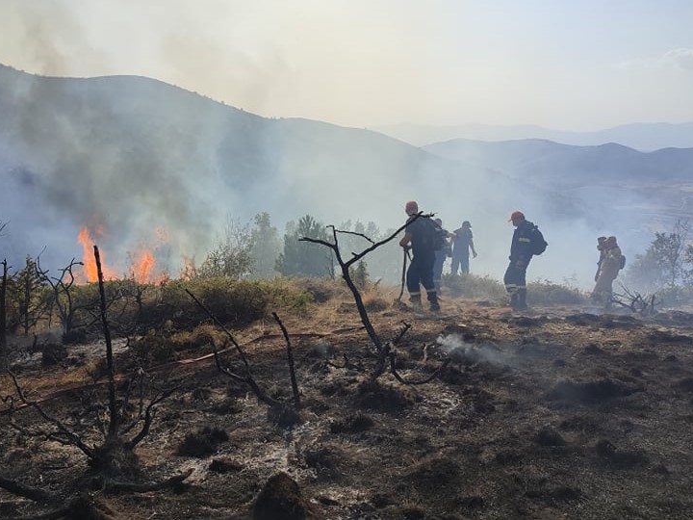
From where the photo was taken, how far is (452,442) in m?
4.18

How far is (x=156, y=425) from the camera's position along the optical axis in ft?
14.6

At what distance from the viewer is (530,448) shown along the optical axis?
4056 mm

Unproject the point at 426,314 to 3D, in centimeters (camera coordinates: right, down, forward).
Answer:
(144, 99, 937)

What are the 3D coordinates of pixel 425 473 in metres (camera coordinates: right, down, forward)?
(0.55, 1.49, 3.60)

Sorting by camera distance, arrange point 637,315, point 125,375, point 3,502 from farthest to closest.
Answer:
point 637,315
point 125,375
point 3,502

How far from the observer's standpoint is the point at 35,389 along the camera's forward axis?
5396mm

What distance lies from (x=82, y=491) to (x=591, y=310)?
1201 centimetres

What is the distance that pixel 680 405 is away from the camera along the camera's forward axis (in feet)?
16.3

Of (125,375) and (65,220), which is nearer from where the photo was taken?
(125,375)

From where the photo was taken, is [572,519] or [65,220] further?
[65,220]

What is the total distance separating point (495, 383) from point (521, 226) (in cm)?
699

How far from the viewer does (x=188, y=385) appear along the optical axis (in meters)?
5.41

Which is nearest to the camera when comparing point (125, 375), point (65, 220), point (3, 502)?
point (3, 502)

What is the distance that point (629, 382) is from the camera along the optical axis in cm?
558

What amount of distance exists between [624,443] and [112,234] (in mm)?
41960

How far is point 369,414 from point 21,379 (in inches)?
166

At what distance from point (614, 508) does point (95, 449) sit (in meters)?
3.42

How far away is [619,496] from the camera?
11.2 ft

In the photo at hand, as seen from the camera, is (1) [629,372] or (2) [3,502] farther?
(1) [629,372]

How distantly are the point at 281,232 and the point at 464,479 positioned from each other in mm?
70292

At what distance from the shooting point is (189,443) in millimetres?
3933

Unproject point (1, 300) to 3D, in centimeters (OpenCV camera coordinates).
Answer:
(-446, 53, 618)
